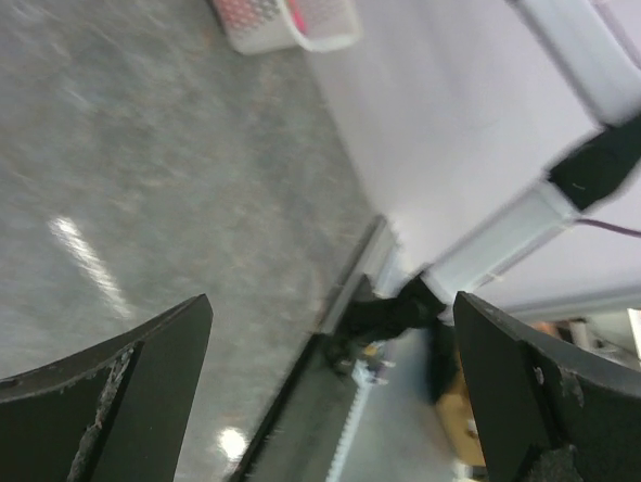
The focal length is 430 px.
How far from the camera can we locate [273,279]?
50.8 cm

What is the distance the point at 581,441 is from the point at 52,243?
33.0 cm

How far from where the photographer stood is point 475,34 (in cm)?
67.2

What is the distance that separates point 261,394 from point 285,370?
0.05m

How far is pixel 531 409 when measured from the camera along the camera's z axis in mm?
89

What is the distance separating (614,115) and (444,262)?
9.49 inches

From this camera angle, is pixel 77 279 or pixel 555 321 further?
pixel 555 321

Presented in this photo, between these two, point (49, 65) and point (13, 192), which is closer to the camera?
point (13, 192)

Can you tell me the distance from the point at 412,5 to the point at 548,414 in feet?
2.42

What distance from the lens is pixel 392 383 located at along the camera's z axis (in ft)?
2.33

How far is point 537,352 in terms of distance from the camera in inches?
3.61

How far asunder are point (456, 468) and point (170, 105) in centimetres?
87.6

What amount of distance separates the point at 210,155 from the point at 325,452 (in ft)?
1.21

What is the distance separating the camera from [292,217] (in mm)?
573

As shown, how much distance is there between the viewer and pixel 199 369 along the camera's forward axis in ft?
0.45

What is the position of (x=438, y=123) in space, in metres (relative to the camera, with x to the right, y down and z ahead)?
(0.212, -0.211, 0.756)

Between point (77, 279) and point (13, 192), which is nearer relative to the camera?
point (13, 192)

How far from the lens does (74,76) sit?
0.35 m

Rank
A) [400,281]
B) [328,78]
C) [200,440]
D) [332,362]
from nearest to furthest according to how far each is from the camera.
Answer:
[200,440], [332,362], [328,78], [400,281]

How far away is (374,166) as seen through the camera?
0.83 metres

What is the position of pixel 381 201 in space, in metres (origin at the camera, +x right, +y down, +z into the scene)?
(0.124, -0.080, 0.866)

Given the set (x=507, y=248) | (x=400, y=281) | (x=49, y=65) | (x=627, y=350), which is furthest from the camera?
(x=627, y=350)

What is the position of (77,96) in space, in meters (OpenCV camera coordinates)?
(-0.194, -0.116, 0.346)
